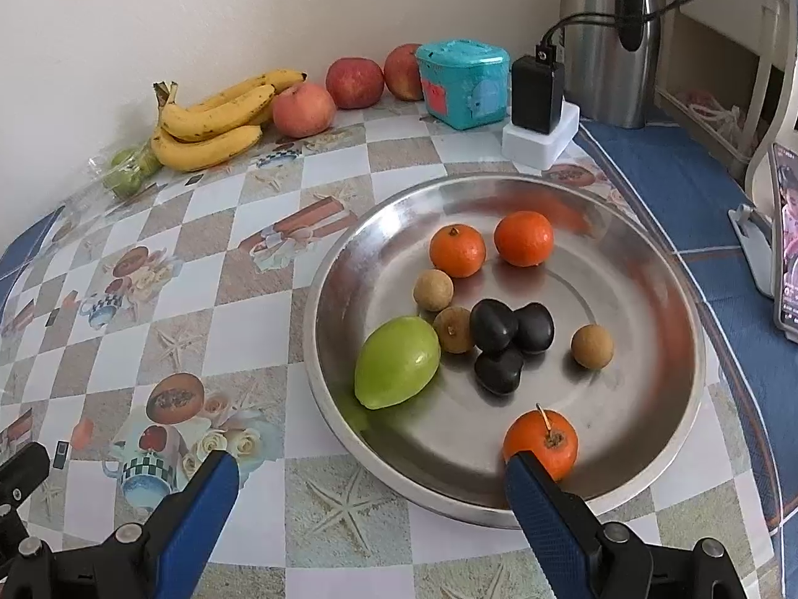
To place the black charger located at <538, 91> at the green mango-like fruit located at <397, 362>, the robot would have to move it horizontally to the left in the image.
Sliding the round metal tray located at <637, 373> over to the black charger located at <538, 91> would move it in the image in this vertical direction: up.
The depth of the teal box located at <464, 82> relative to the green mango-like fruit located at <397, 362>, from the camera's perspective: farther.
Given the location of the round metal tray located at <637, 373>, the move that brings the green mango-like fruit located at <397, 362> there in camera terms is 147 mm to the right, 8 mm down and 5 mm back.
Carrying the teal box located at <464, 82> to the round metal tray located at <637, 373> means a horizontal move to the right in the frame.
